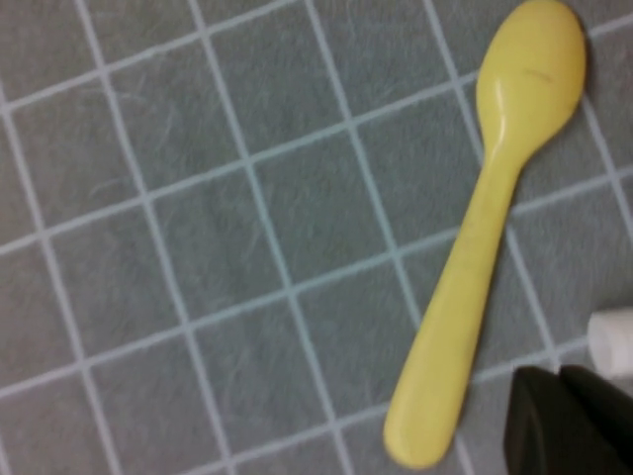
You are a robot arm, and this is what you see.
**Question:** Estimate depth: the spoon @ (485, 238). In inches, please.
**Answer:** Depth: 8.7 in.

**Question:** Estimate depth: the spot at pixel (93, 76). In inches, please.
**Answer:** Depth: 9.2 in.

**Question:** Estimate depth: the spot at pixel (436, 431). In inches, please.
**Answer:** Depth: 8.4 in.

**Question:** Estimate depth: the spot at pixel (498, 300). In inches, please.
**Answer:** Depth: 8.8 in.

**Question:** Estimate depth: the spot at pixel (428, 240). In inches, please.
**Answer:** Depth: 8.7 in.

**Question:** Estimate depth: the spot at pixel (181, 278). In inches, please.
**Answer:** Depth: 8.9 in.

